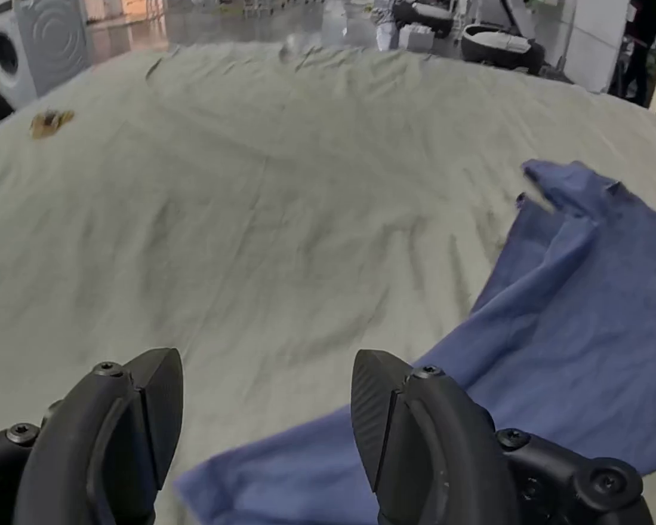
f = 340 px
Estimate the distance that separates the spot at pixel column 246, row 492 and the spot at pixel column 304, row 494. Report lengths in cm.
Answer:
3.6 cm
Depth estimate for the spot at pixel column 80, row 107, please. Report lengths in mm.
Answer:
554 mm
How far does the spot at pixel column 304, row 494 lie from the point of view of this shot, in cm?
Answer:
18.7 cm
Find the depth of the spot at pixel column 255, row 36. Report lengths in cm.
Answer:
313.0 cm
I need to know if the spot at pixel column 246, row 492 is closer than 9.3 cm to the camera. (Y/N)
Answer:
N
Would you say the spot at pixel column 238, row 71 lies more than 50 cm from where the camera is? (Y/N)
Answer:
Y
